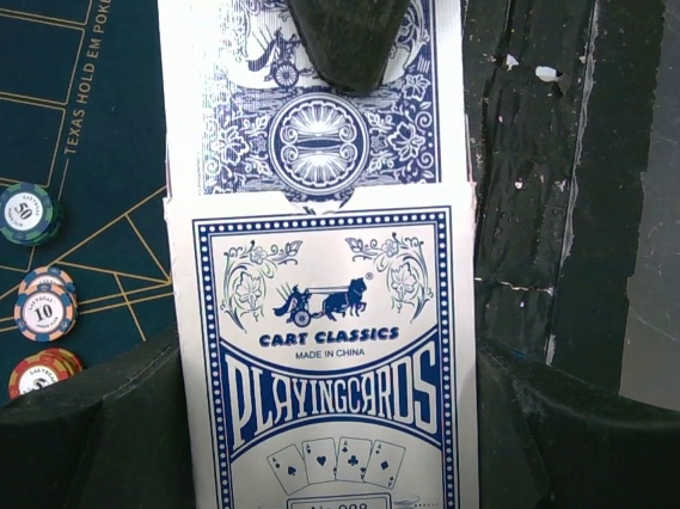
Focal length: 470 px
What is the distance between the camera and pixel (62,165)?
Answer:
about 33.9 cm
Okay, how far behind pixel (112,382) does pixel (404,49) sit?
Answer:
about 2.2 cm
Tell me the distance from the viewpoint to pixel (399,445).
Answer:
about 4.6 cm
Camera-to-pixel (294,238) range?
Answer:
about 10.0 cm
